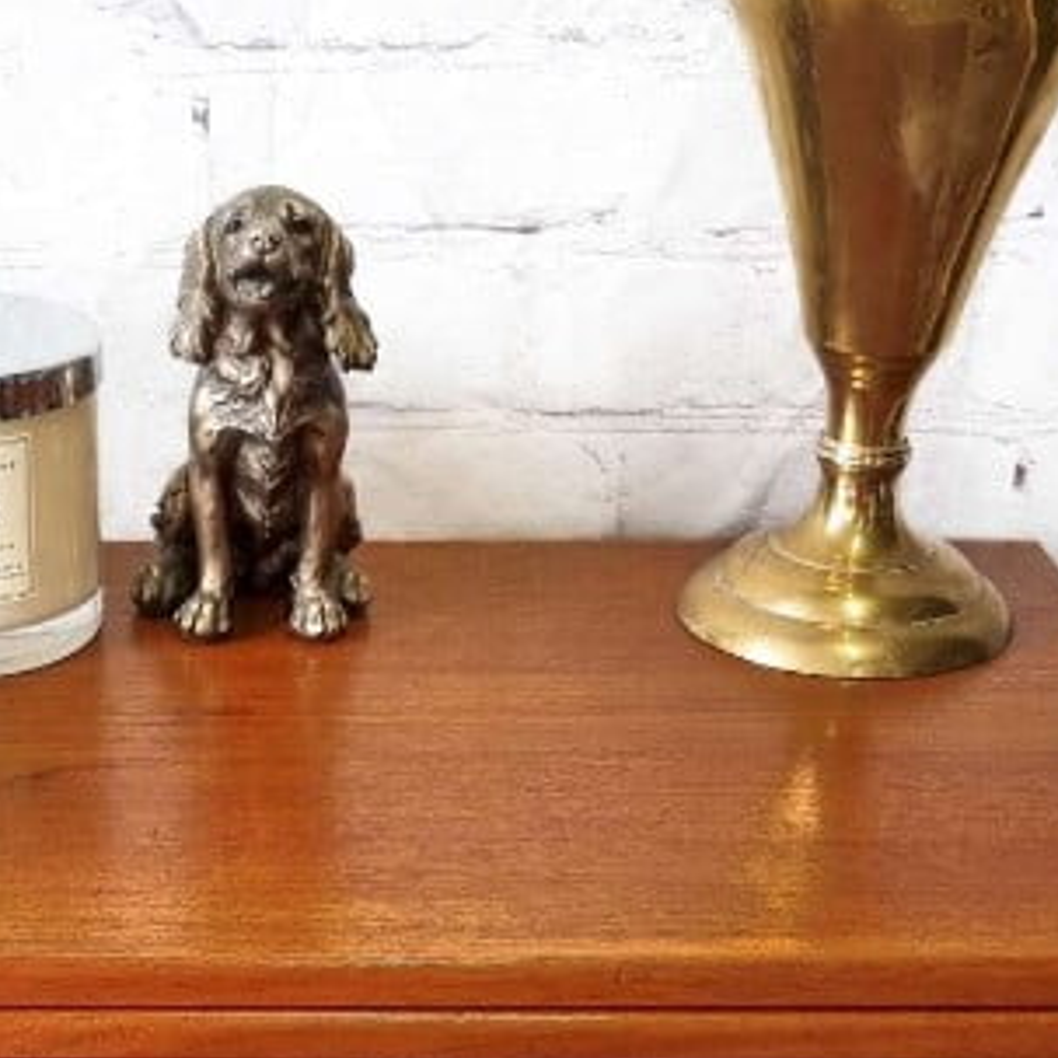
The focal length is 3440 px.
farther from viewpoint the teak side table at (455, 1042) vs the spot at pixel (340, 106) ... spot at pixel (340, 106)
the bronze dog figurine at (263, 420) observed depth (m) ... 1.08
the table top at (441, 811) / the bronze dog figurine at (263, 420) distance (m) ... 0.15
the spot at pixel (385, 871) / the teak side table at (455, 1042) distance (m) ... 0.06
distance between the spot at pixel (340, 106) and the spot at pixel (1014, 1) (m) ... 0.29
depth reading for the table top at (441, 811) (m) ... 1.02
